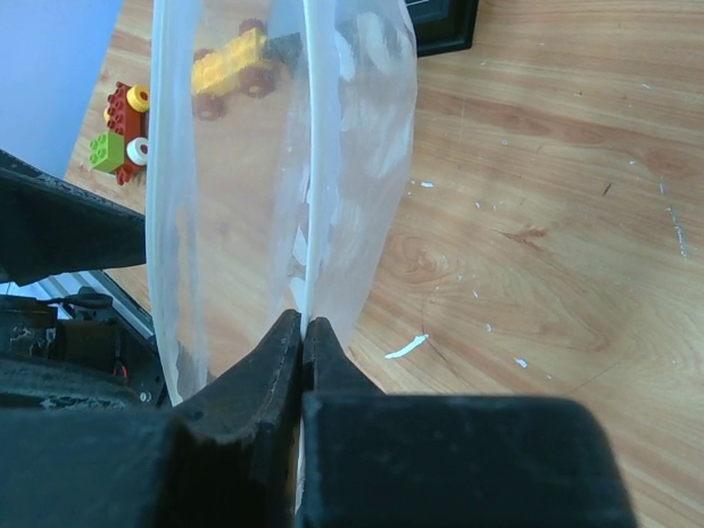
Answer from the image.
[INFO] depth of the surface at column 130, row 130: 0.507m
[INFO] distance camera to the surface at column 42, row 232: 0.149m
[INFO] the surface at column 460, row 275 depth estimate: 0.302m
